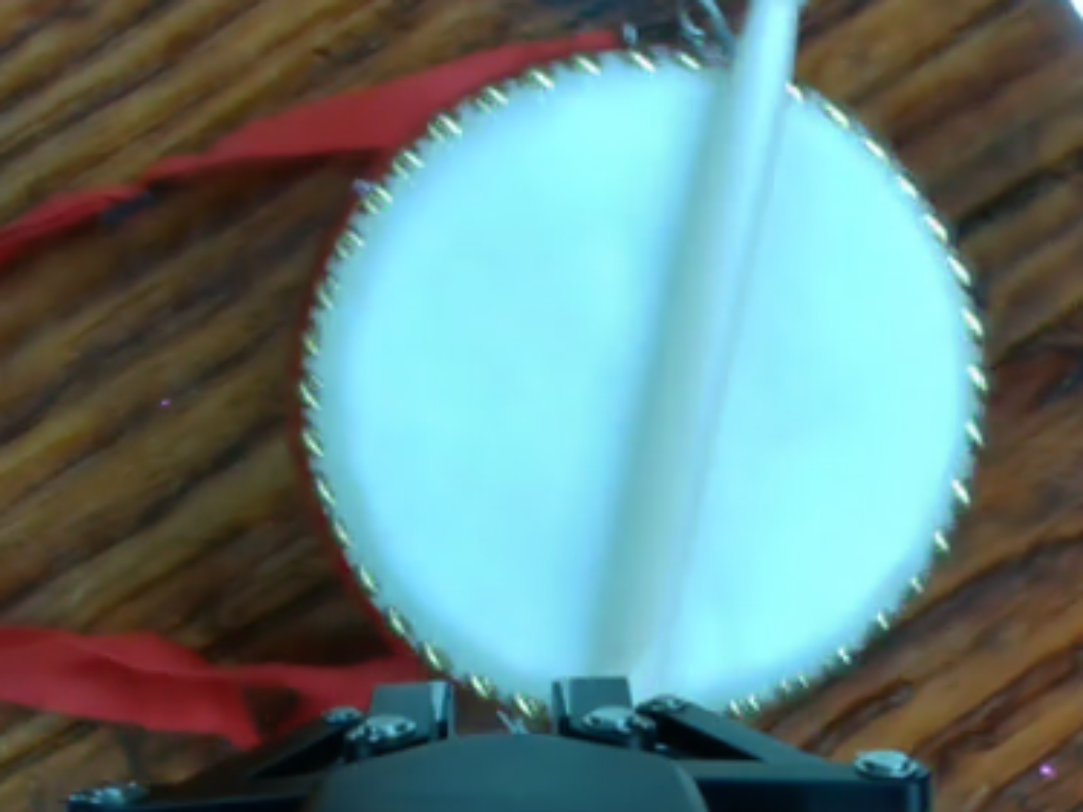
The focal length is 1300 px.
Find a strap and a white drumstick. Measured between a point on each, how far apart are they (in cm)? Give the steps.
Strap: at (128, 680), depth ≈ 39.9 cm
White drumstick: at (680, 406), depth ≈ 30.1 cm
Difference in the image plane ≈ 17.8 cm
Depth difference = 39.9 - 30.1 = 9.8 cm
Total distance = √(difference in the image plane² + depth difference²) = √(17.8² + 9.8²) = 20.3 cm
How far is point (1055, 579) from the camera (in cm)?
42.4
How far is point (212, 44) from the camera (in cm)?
41.4
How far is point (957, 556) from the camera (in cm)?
42.3
